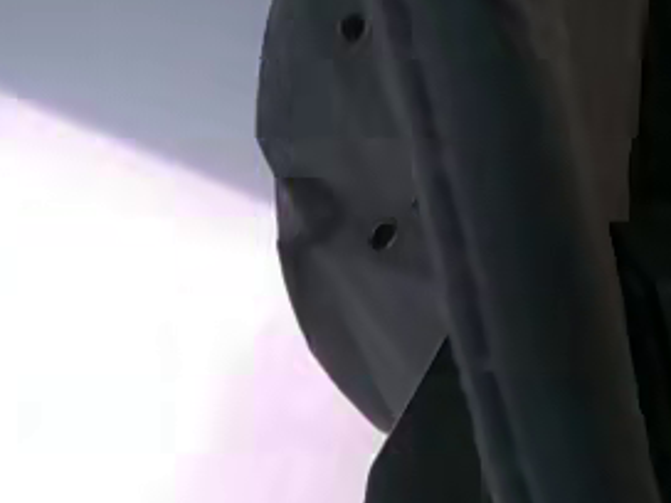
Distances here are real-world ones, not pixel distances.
[INFO] straight-line distance the spot at <662, 427> to the spot at <487, 395>: 14 mm
[INFO] 3D distance between the spot at <408, 417> and the spot at <667, 422>: 19 mm
[INFO] range to the spot at <408, 417>: 73 mm
[INFO] the spot at <667, 422> depth value: 68 mm
[INFO] the spot at <487, 395> camera range: 63 mm
[INFO] depth of the spot at <635, 255>: 80 mm
